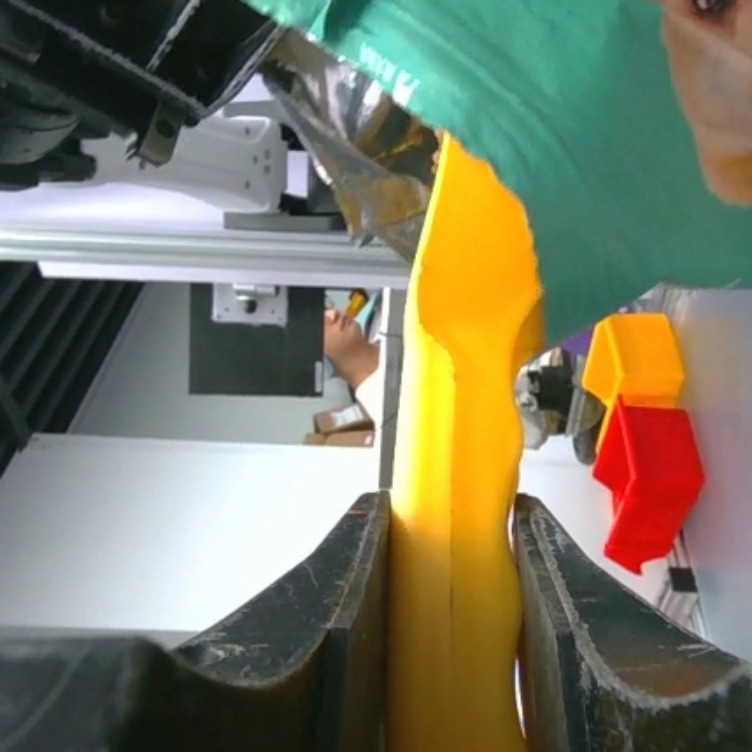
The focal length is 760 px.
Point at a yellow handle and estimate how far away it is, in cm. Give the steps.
Location: (474, 319)
Edges: (395, 480), (516, 482)
Apparent size = sqrt((516 - 395)**2 + (482 - 480)**2) = 121 px
Real size ~ 2.1 cm
Depth = focal length * real size / apparent size = 760 * 2.1 / 121 = 13.2 cm
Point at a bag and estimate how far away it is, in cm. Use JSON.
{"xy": [716, 123], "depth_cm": 16.7}
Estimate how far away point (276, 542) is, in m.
2.921
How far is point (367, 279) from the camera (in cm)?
85.7
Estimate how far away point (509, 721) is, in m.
0.110
